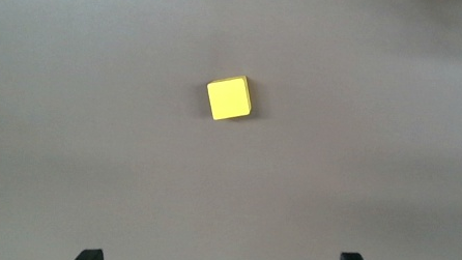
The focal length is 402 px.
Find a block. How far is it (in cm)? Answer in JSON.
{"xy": [229, 99], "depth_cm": 53.0}
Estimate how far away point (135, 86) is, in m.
0.58
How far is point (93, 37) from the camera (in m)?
0.58
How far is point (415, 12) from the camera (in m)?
0.55
